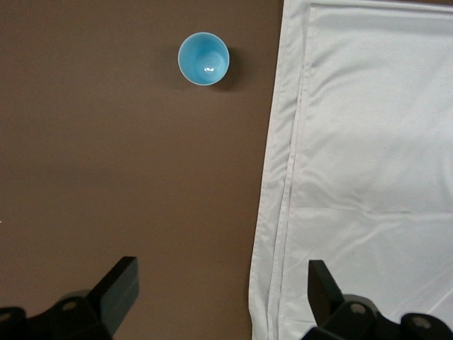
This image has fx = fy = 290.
From the hand camera, give the blue cup's vertical offset from the gripper centerline.
Answer: 220 mm up.
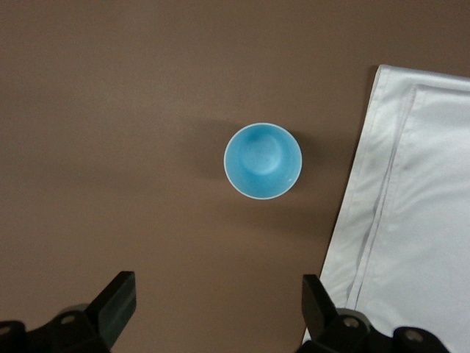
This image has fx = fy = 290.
From the hand camera, give the blue cup's vertical offset from the gripper centerline.
Answer: 76 mm up.
